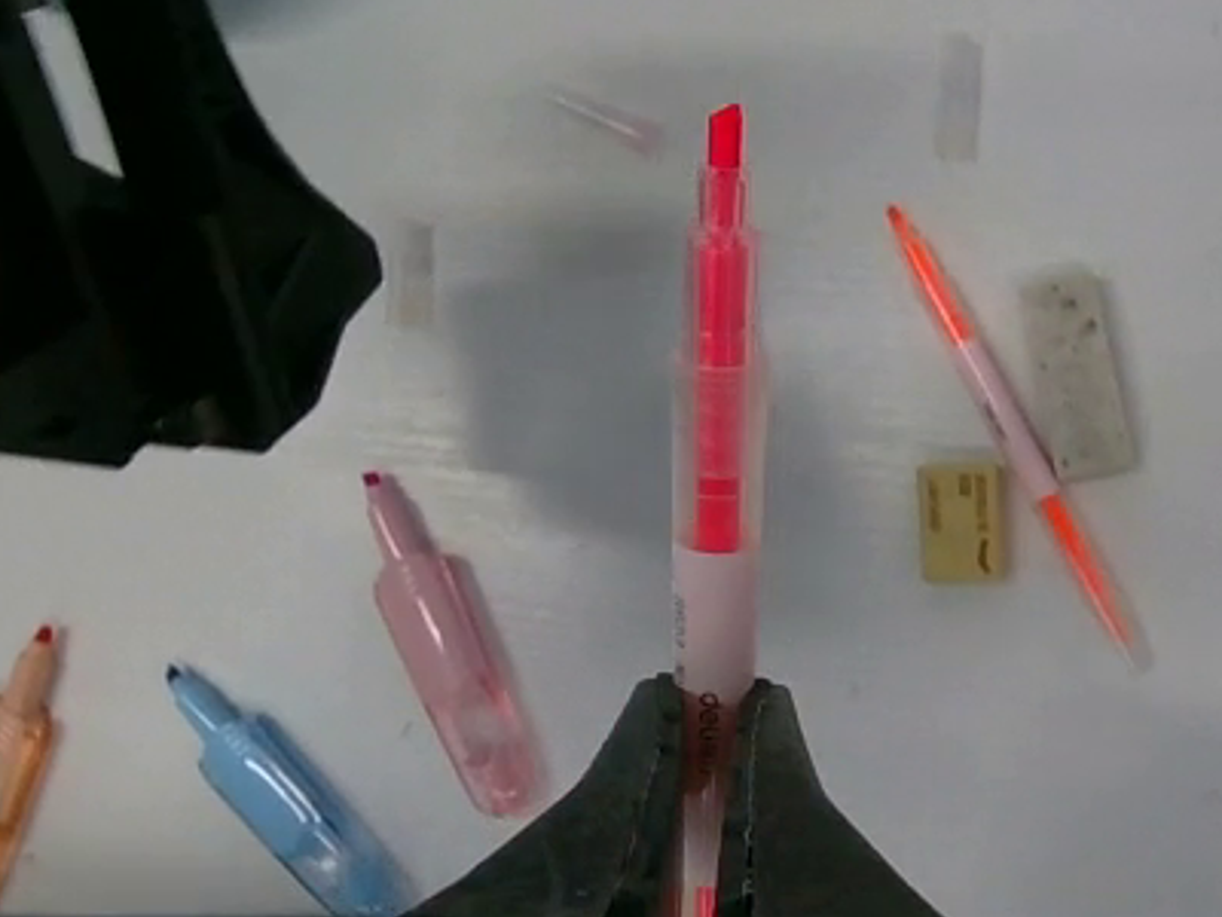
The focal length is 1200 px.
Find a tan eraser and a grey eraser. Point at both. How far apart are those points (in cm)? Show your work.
Tan eraser: at (960, 521), depth: about 32.7 cm
Grey eraser: at (1079, 374), depth: about 31.9 cm
Difference across the image: about 4.9 cm
Depth difference = 32.7 - 31.9 = 0.8 cm
Total distance = sqrt(difference across the image^2 + depth difference^2) = sqrt(4.9^2 + 0.8^2) = 5.0 cm
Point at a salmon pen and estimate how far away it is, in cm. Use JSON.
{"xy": [1012, 432], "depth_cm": 32.8}
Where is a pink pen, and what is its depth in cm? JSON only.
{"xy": [719, 417], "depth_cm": 12.8}
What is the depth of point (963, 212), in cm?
33.6
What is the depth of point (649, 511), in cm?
36.1
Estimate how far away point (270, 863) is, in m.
0.398
